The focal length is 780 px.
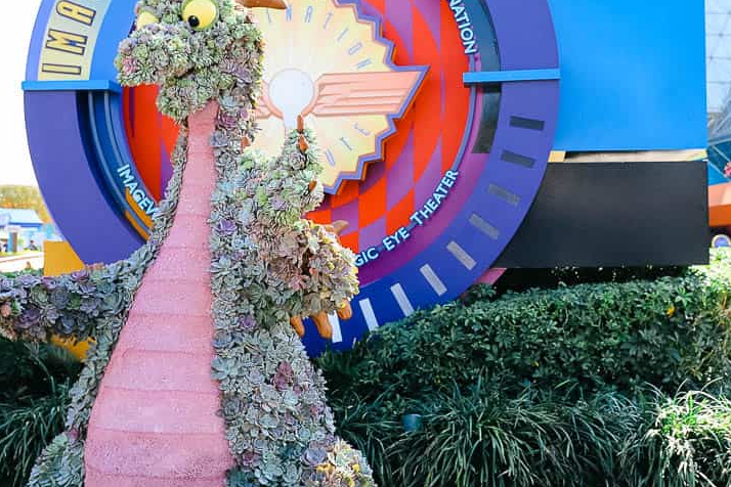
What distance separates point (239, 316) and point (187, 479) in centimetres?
62

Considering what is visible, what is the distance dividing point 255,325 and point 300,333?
35cm

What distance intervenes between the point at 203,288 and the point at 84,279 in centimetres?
62

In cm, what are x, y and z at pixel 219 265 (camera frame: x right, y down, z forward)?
(-56, 8, 308)

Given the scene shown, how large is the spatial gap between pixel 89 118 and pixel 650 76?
3910mm

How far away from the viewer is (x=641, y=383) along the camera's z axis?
479 centimetres

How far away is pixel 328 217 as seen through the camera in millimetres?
5525

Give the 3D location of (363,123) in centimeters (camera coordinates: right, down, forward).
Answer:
(-1, -82, 530)

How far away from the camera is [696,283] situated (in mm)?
4980

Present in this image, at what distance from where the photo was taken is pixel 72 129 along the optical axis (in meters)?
5.44

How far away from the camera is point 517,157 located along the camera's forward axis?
5.09 meters

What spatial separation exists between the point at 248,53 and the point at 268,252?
877 mm

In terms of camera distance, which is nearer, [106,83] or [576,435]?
[576,435]

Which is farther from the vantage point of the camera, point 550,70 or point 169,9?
point 550,70

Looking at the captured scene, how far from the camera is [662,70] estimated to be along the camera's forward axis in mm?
5345

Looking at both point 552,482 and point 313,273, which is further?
point 552,482

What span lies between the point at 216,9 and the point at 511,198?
2.57 meters

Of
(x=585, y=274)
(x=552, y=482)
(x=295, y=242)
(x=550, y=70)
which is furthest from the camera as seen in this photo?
(x=585, y=274)

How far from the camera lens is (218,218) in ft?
10.3

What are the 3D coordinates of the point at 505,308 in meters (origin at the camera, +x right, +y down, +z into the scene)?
(0.85, 0.39, 4.73)

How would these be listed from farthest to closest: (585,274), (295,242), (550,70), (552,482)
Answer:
1. (585,274)
2. (550,70)
3. (552,482)
4. (295,242)

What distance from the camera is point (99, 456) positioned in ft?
9.89

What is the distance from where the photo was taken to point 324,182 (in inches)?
210
